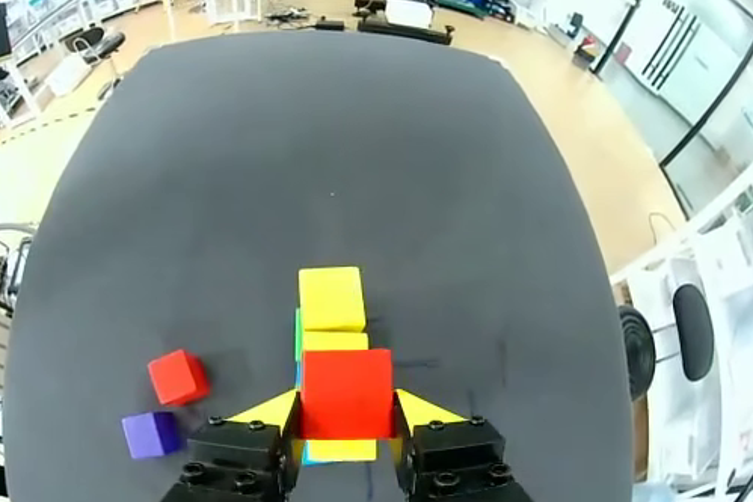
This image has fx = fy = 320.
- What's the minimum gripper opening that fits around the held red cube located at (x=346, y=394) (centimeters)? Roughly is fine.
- It's about 3 cm across.
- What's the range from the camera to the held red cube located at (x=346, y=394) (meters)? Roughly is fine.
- Maybe 0.10 m.
